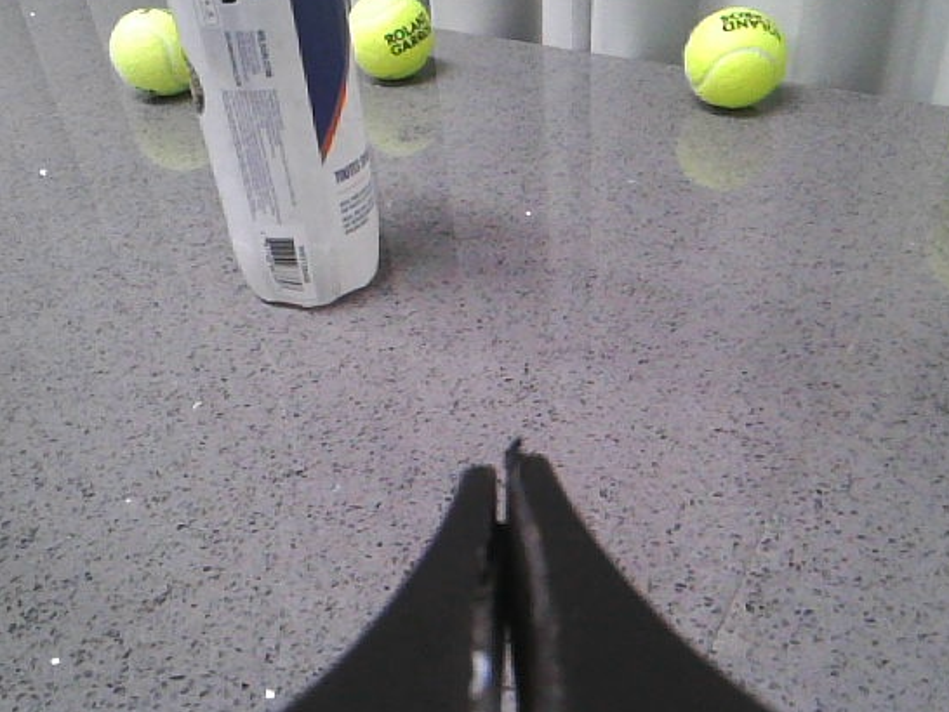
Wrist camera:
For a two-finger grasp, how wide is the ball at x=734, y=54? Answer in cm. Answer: 6.8 centimetres
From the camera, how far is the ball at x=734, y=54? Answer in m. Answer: 0.571 metres
